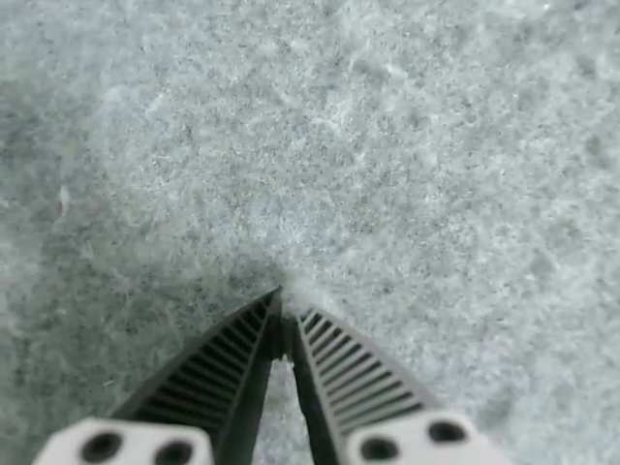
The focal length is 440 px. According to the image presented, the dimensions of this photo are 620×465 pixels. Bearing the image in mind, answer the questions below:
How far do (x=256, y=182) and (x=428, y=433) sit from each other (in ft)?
0.296

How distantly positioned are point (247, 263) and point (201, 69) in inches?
2.57

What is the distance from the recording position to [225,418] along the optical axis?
0.084 metres

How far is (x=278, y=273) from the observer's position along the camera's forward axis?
0.452ft

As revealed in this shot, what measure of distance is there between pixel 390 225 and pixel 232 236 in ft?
0.165

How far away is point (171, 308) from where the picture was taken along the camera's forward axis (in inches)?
5.47

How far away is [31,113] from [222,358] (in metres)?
0.110

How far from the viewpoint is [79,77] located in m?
0.146

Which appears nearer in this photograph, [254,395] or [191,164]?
[254,395]

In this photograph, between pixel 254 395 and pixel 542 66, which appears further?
pixel 542 66

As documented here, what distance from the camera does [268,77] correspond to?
142 millimetres

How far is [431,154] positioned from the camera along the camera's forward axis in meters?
0.137

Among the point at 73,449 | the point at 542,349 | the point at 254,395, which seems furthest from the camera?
the point at 542,349

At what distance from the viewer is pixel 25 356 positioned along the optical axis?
0.462 ft

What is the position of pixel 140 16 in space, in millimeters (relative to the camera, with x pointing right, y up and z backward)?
(-57, 72, -147)

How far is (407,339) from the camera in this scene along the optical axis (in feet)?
0.438

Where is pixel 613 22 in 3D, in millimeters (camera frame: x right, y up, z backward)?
(95, 65, -136)

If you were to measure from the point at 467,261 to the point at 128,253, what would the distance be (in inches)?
4.21

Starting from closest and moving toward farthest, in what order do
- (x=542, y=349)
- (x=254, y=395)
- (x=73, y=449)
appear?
(x=73, y=449) < (x=254, y=395) < (x=542, y=349)

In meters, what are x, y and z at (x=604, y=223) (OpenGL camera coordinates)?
(0.088, 0.002, -0.132)

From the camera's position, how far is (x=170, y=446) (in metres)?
0.072

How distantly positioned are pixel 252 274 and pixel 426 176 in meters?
0.063

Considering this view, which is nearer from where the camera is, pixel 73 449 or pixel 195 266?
pixel 73 449
